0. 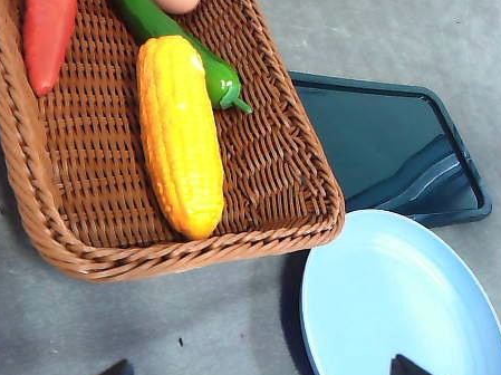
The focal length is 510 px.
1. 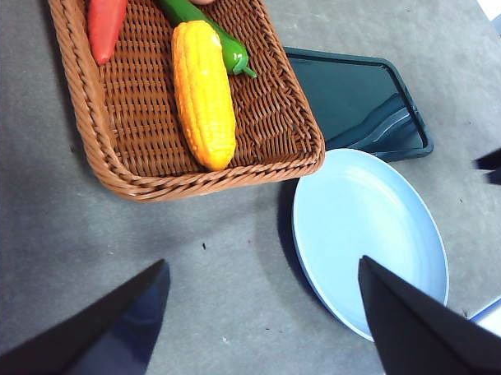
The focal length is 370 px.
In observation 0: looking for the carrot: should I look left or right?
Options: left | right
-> left
